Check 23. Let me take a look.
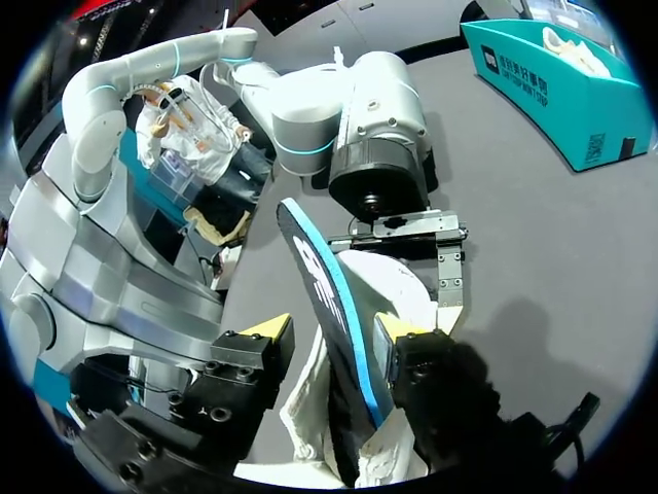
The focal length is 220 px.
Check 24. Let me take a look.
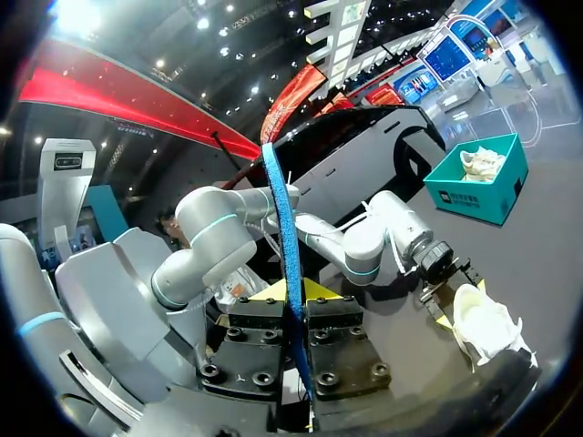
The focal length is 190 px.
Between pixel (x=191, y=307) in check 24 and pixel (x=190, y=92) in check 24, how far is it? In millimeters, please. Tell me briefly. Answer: That's roughly 5916 mm.
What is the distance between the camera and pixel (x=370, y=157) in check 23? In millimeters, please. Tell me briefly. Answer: Maybe 134 mm.
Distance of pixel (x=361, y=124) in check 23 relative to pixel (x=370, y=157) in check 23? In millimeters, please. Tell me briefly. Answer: I'd say 94 mm.
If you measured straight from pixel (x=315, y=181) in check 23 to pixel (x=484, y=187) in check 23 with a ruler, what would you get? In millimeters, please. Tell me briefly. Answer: Around 307 mm, point to point.
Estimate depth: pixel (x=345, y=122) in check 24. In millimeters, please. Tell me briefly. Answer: The camera is 2449 mm from pixel (x=345, y=122) in check 24.
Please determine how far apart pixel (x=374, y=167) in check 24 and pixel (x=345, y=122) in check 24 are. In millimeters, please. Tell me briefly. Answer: The distance is about 758 mm.
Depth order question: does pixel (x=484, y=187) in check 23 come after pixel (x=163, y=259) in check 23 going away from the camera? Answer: no
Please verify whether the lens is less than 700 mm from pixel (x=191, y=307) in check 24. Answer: yes
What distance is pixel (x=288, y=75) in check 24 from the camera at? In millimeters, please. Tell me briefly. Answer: That's 5975 mm.
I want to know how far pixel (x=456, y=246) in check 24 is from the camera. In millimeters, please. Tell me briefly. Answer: The depth is 419 mm.
